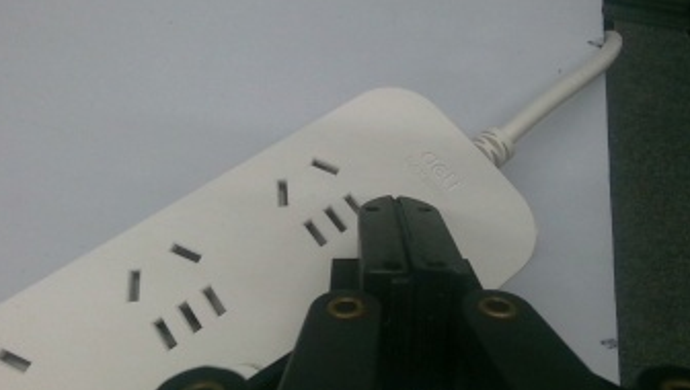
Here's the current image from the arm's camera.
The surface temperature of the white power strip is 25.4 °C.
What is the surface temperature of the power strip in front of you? The power strip's surface temperature is 25.4 °C.
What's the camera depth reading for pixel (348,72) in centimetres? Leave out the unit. 18.2
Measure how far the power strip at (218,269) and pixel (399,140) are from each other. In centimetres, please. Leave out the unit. 6.3
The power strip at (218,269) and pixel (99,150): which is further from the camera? pixel (99,150)
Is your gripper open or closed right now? My gripper is closed, with its two black fingers pressed together.
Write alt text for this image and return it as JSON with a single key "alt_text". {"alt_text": "A black robotic gripper above a white power strip lying on a pale surface, with the strip's cord running toward the upper right."}
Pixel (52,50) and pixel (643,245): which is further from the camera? pixel (643,245)
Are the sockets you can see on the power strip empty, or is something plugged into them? The sockets I can see are empty.
